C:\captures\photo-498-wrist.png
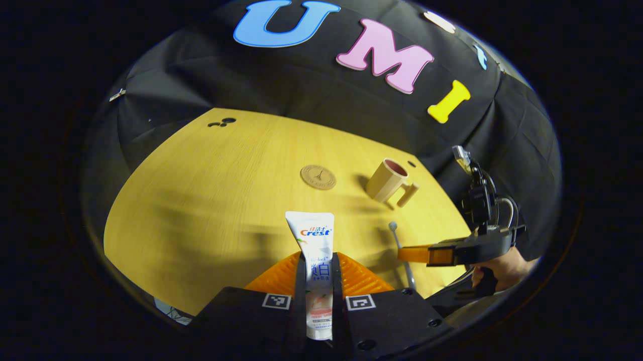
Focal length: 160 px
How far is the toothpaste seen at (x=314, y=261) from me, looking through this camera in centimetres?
About 11.6 centimeters
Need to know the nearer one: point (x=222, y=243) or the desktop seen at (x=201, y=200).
Point (x=222, y=243)
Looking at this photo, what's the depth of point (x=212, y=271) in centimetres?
About 15.7 centimeters
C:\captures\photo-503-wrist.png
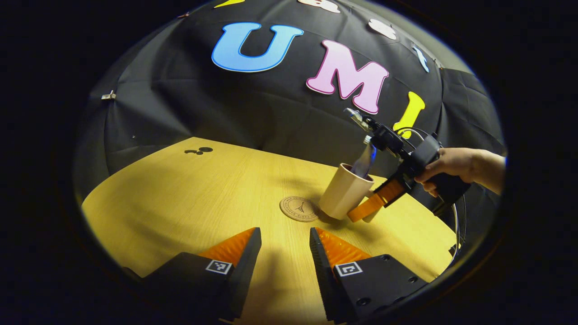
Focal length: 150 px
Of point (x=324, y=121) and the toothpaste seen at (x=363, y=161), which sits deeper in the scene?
Point (x=324, y=121)
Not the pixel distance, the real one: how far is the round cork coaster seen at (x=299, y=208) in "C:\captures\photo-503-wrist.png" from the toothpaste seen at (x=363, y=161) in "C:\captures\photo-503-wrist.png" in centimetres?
About 17.0 centimeters
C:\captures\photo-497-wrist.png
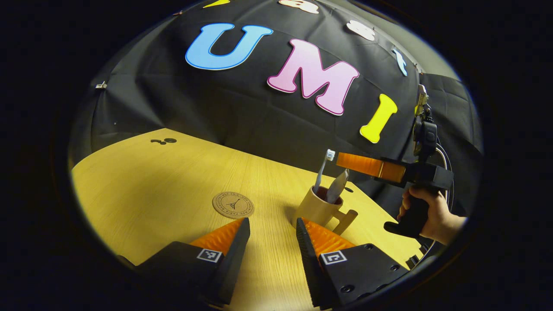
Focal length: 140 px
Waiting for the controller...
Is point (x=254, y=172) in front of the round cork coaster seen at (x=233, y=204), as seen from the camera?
Nope
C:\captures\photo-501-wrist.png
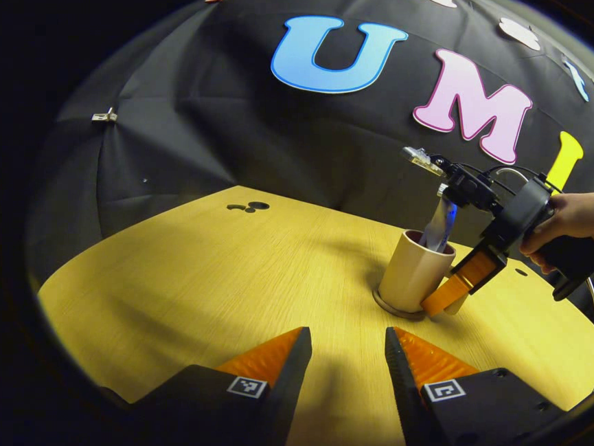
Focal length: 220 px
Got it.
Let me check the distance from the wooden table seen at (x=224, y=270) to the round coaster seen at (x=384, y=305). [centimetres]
About 21.9 centimeters
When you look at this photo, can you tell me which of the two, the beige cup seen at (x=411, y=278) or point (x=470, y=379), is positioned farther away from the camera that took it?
The beige cup seen at (x=411, y=278)
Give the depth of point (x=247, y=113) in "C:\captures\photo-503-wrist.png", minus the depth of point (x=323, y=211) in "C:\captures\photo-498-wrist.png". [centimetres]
19.6 centimeters
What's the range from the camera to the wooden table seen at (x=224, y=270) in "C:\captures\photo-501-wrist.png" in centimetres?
About 28.1 centimeters
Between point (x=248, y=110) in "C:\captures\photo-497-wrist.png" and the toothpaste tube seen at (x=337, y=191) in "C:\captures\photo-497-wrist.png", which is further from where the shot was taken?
Point (x=248, y=110) in "C:\captures\photo-497-wrist.png"
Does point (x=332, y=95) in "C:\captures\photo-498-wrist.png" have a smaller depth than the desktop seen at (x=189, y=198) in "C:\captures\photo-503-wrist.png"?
Nope
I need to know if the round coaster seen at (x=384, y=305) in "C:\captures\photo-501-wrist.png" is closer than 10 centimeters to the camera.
Nope
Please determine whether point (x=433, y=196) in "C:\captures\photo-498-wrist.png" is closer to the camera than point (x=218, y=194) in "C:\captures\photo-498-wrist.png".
Nope
